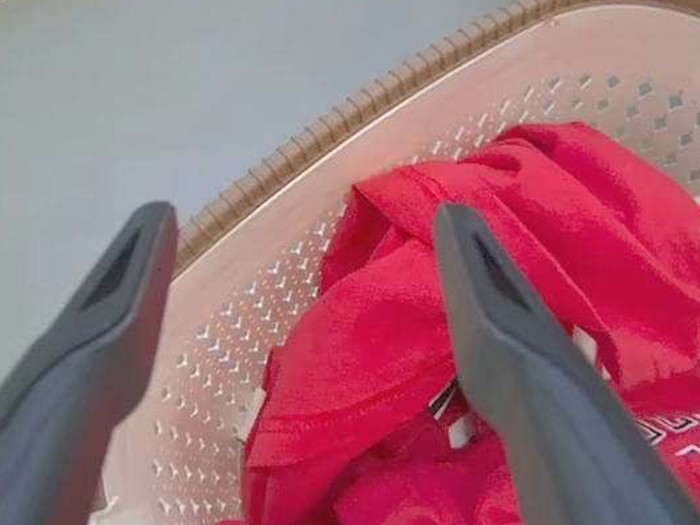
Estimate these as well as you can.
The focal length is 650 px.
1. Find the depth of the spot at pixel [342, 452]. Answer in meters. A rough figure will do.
0.25 m.
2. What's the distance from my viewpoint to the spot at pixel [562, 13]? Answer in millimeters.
The depth is 248 mm.
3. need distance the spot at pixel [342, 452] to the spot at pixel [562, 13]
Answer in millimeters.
Approximately 185 mm.
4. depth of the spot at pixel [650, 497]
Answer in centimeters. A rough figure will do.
It's about 7 cm away.
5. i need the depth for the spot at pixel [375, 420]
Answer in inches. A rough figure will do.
It's roughly 10 in from the lens.
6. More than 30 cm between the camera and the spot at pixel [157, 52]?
Yes.
